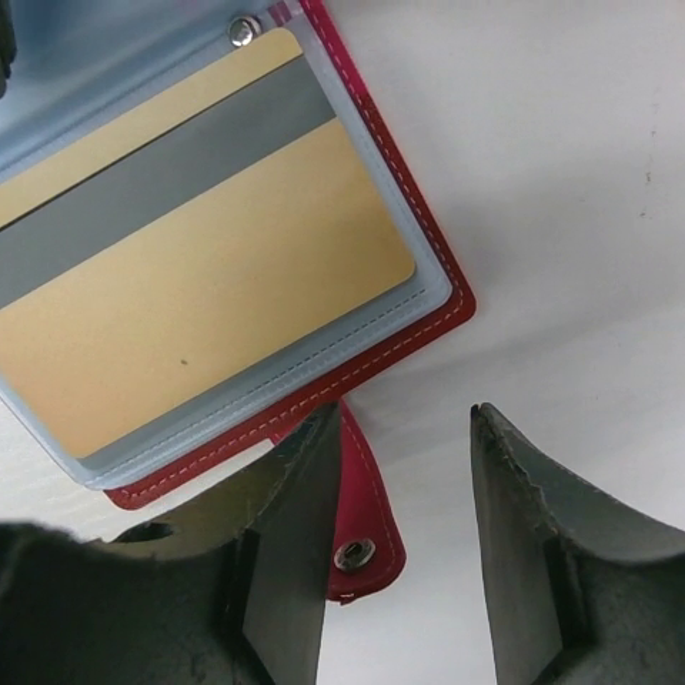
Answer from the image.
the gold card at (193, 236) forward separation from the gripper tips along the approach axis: 12 mm
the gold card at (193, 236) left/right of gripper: left
